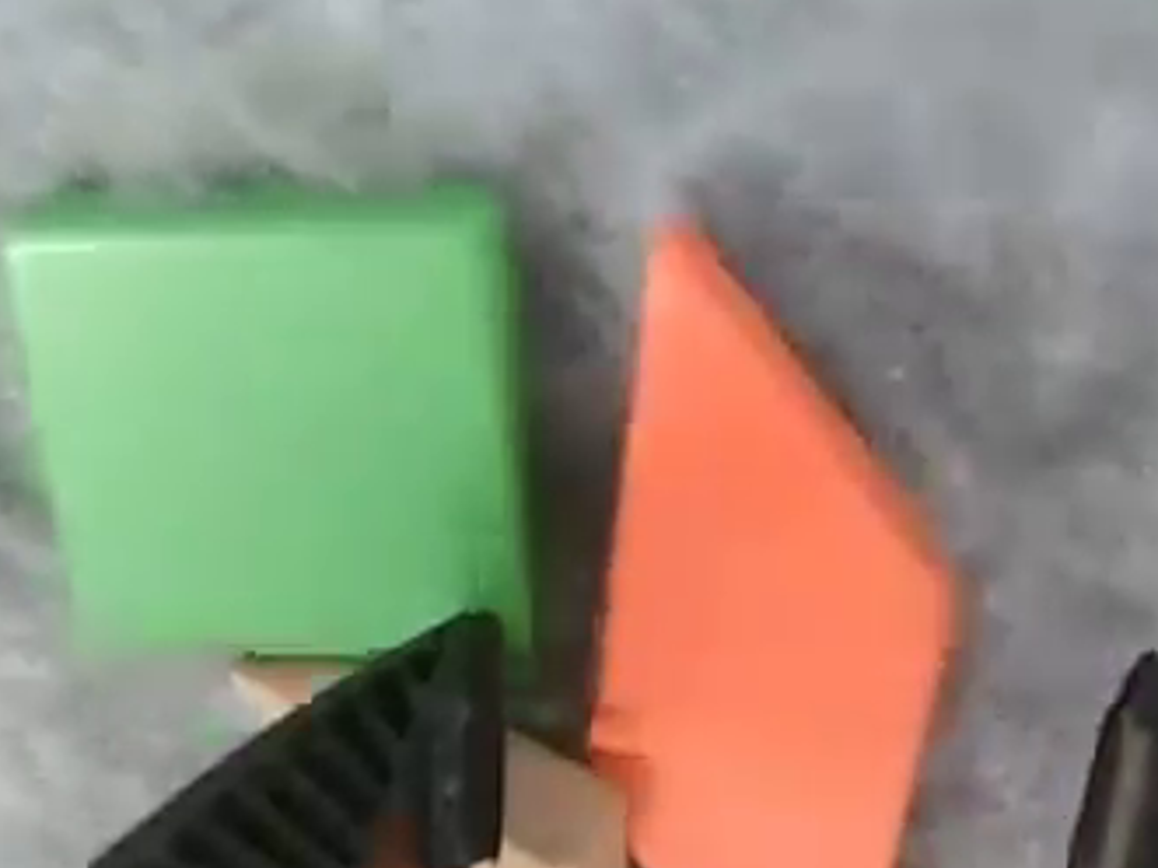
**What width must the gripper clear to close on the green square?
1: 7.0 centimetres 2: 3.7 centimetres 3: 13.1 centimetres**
2

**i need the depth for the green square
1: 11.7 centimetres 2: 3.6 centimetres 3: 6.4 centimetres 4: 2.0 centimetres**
1

